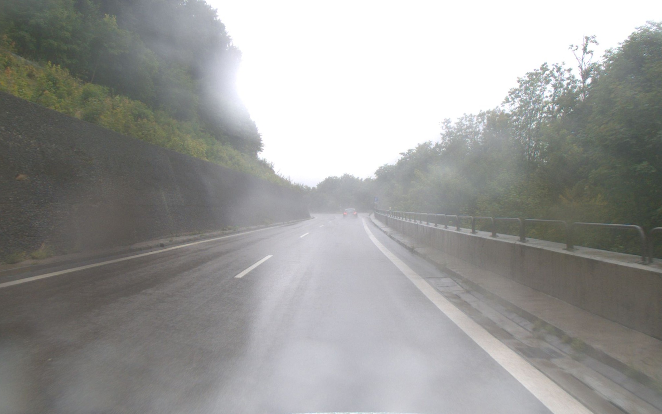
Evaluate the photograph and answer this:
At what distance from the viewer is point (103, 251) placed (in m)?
17.9

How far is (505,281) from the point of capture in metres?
10.8

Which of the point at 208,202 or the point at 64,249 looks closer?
the point at 64,249

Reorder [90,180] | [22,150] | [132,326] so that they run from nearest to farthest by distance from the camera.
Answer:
[132,326] → [22,150] → [90,180]

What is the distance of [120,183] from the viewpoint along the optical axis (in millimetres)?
22096

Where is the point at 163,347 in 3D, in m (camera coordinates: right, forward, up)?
(-1.85, 6.24, -1.48)

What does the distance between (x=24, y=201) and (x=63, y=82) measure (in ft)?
64.6

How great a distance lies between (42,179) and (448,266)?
11597mm

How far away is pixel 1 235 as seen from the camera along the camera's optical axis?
43.5 feet

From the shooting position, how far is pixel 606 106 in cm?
1920

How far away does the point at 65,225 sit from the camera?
1659 centimetres

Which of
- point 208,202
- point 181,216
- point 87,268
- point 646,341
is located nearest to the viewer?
point 646,341

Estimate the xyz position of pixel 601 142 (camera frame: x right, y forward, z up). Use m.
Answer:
(7.59, 15.70, 1.72)

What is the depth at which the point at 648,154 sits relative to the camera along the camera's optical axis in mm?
15465

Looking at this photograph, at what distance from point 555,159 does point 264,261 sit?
11.6m

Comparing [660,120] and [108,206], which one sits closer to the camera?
[660,120]

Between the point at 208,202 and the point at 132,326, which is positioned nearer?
the point at 132,326

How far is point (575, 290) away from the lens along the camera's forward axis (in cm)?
795

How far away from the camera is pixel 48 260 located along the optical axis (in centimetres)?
1456

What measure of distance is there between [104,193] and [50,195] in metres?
3.83

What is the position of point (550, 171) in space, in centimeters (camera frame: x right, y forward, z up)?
(1554, 3974, 237)

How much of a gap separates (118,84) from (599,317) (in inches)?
2932

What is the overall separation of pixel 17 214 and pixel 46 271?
2.21 metres
